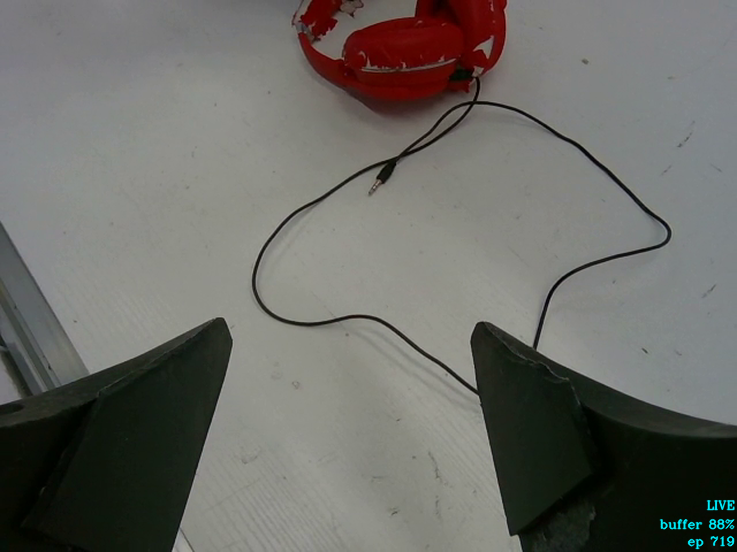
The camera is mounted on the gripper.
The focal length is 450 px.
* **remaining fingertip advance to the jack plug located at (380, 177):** 8in.
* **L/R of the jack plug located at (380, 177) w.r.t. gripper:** Right.
